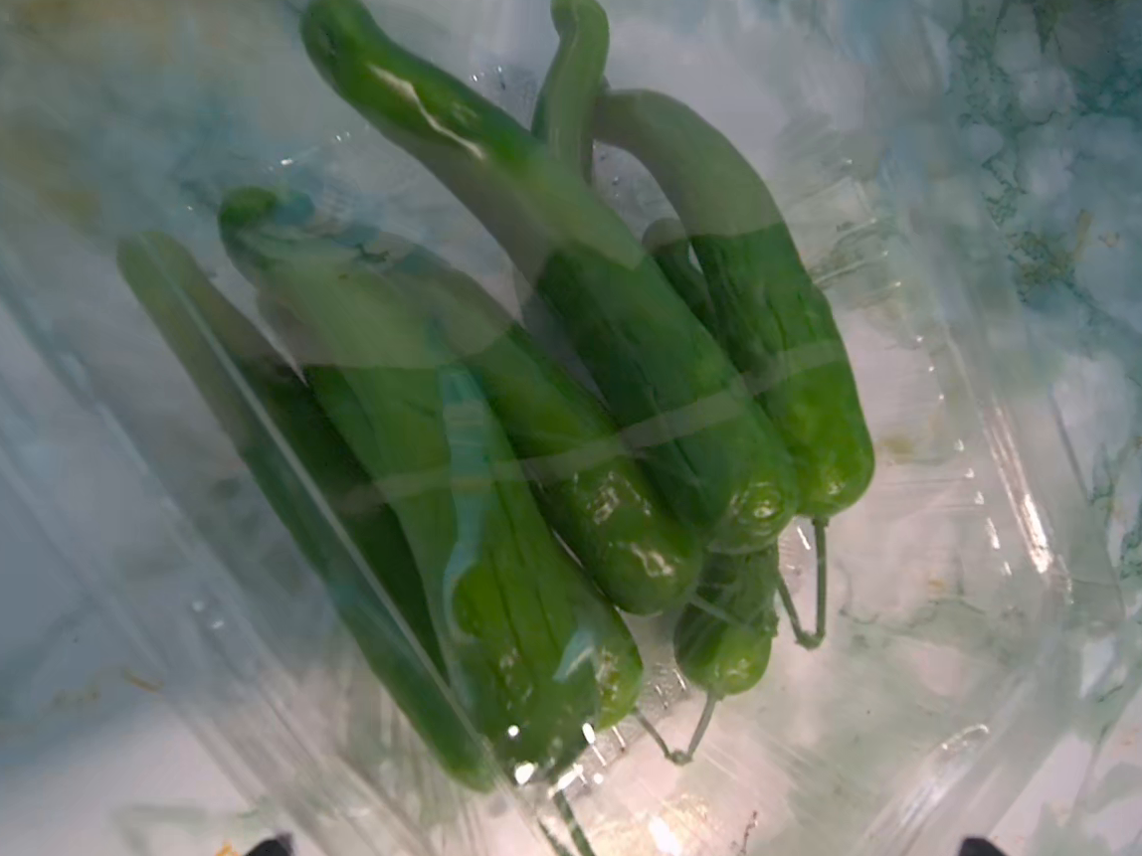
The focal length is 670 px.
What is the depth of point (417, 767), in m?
0.140
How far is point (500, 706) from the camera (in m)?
0.108
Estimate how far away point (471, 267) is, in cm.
14.2
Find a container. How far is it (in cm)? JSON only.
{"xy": [4, 104], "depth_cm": 10.9}
